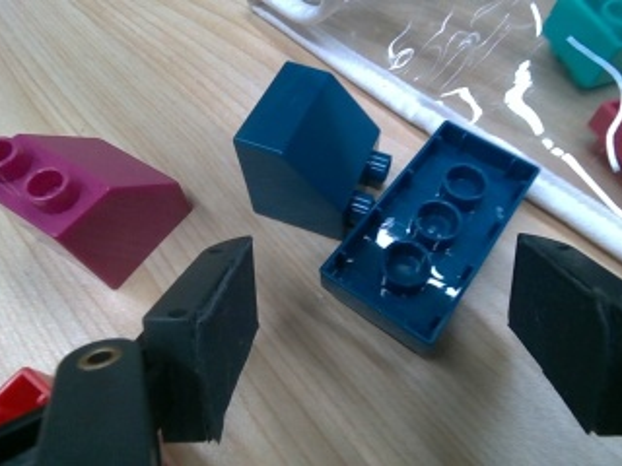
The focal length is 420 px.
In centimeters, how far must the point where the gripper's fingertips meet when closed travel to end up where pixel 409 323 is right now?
2.0

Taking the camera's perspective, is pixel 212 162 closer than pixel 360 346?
No

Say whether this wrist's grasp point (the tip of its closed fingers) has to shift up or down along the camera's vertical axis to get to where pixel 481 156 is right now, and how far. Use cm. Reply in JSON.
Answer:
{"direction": "up", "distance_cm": 3.0}

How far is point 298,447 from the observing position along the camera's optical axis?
9.6 centimetres

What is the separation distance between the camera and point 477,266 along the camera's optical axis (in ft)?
0.332

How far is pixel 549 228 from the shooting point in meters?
0.120

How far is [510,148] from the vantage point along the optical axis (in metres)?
0.134

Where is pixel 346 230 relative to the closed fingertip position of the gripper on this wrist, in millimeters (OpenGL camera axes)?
(-9, 7, -7)

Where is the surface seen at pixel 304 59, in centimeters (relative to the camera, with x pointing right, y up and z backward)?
(-0.2, 6.7, -16.3)

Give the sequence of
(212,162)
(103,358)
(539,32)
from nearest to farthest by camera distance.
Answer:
(103,358), (212,162), (539,32)

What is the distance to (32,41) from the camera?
17.4 centimetres

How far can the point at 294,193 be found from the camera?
0.109m

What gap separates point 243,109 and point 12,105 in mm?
80

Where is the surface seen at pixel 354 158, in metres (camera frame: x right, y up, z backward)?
(0.012, 0.020, -0.114)

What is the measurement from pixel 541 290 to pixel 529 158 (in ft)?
0.233

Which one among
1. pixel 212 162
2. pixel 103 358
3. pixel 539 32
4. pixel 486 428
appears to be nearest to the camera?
pixel 103 358

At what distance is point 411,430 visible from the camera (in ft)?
0.316

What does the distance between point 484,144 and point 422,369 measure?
6.7 cm

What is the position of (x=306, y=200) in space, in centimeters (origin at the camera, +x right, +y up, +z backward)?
(-0.1, 0.8, -11.0)

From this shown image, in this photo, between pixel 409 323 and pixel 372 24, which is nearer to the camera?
pixel 409 323

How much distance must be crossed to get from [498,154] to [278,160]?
66mm

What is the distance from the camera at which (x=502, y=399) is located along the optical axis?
98 mm

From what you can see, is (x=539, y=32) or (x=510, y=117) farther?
(x=539, y=32)

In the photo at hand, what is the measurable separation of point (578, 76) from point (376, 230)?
0.339 ft

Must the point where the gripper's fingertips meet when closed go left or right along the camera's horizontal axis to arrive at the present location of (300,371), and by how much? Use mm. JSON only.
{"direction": "left", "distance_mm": 22}

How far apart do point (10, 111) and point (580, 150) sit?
0.195 meters

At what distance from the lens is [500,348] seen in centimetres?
10.4
